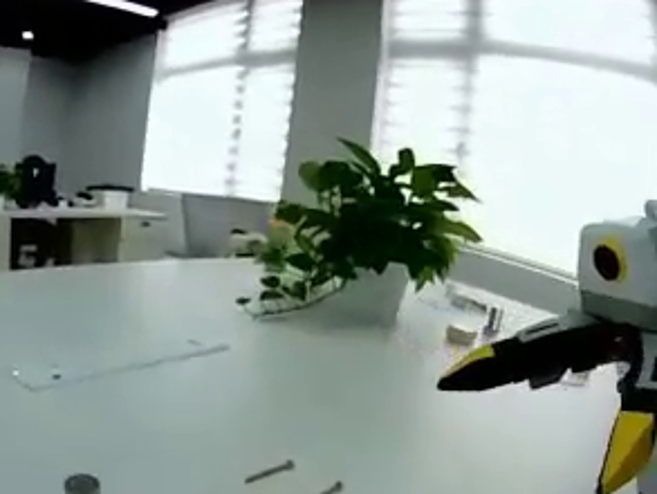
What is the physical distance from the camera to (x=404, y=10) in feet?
9.322

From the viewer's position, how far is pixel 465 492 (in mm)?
375

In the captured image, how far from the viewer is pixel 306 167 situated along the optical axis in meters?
1.003

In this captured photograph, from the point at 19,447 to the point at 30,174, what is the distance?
3587 mm

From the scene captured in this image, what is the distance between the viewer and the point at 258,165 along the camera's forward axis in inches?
138.49

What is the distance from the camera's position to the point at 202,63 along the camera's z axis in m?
3.923

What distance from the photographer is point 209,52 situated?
12.743 ft

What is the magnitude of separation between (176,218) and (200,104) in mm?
1044

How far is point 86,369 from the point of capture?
1.514ft

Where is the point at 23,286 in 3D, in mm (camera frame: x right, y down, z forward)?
(-577, 52, 773)

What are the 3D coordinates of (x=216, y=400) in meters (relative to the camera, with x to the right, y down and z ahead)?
(-0.113, 0.157, 0.458)

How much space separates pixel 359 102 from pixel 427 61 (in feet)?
1.696

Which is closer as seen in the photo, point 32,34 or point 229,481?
point 229,481

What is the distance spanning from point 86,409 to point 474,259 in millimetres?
2396

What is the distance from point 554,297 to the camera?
89.60 inches

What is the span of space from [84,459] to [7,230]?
2734mm

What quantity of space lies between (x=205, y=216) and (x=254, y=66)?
224.4 centimetres

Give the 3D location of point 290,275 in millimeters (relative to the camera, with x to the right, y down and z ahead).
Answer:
(-70, 52, 874)

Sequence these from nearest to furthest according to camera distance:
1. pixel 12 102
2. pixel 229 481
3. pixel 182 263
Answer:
pixel 229 481, pixel 182 263, pixel 12 102

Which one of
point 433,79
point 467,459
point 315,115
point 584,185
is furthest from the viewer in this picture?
point 315,115

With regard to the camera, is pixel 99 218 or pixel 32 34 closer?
pixel 99 218

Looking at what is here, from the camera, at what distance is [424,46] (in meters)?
2.773

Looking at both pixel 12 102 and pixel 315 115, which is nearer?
pixel 315 115
